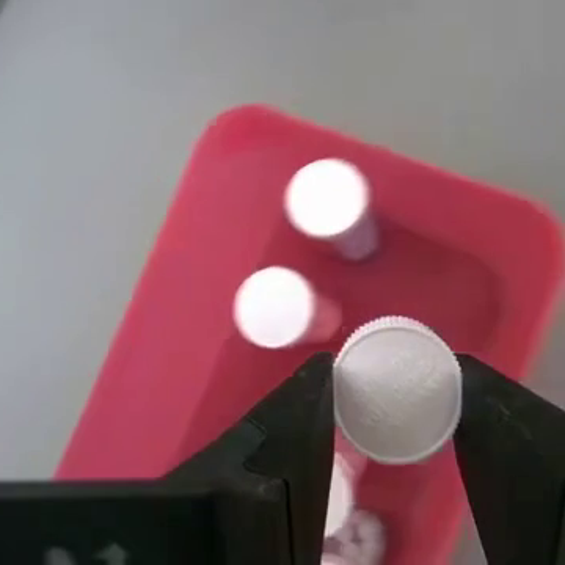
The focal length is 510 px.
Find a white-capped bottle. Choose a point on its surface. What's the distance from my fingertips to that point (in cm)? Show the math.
Where the fingertips would meet: at (393, 376), depth ≈ 11.0 cm
White-capped bottle: at (396, 390), depth ≈ 9.1 cm
Ahead = object depth - fingertip depth = 9.1 - 11.0 = -1.9 cm
Right of the fingertips ≈ -0.1 cm
Down from the fingertips ≈ -0.1 cm
Straight-line distance = sqrt(ahead^2 + right^2 + down^2) = sqrt((-1.9)^2 + (-0.1)^2 + (-0.1)^2) = 1.9 cm
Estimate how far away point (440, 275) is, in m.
0.216
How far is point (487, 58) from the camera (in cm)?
22.2
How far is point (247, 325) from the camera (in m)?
0.161
